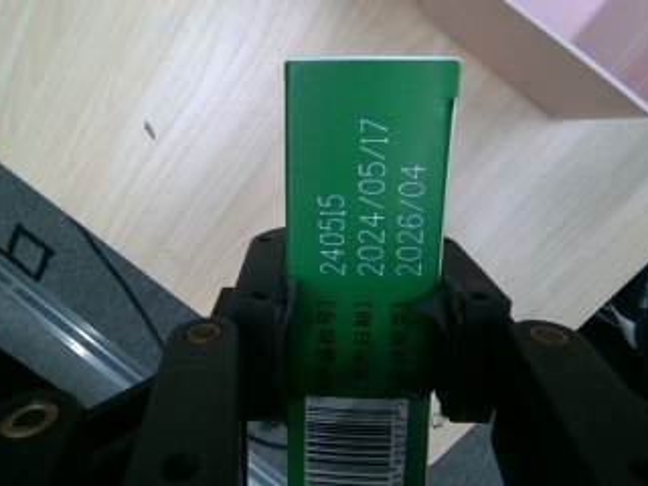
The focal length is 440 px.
In three-dimensional space, how far apart are pixel (598, 86) and the green carton near (371, 203)? No need to be exact. Tell me briefly. Answer: It's about 0.20 metres.
Pixel (598, 86) is how far from the camera? No need to be exact. Tell me briefly. Answer: Looks like 0.22 metres.
depth check: the green carton near (371, 203) vs pixel (45, 331), which is farther
Tell me briefly. Answer: Pixel (45, 331) lies farther out.
Range to pixel (104, 361)? No need to be exact. Tell me briefly. Answer: About 1.17 metres from the camera.
Estimate the distance that separates pixel (33, 246) and pixel (379, 320). No need to be exact. Tell me briefly. Answer: Estimated: 1.29 metres.
Compute the depth of pixel (33, 246) in camera coordinates. No need to be exact. Tell me briefly. Answer: Looks like 1.12 metres.
Please tell me the depth of pixel (592, 197) as seen from the camera. No need to be exact. Tell me briefly. Answer: 0.34 metres from the camera.
the depth at pixel (379, 320)? No need to be exact. Tell me briefly. Answer: Its depth is about 0.09 metres.
